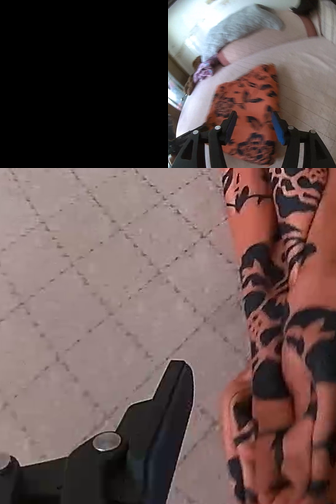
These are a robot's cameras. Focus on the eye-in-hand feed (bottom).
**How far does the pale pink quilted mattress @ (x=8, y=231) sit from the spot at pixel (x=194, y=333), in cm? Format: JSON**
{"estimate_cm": 10.5}

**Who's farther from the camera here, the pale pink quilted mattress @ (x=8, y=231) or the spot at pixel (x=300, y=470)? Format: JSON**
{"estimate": "pale pink quilted mattress @ (x=8, y=231)"}

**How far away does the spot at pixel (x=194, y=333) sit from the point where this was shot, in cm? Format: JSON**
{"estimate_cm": 16.0}

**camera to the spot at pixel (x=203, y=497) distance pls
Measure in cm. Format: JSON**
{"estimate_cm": 13.3}

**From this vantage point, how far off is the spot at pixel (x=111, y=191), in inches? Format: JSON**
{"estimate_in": 7.4}

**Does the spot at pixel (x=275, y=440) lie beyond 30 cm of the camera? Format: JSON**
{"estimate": false}

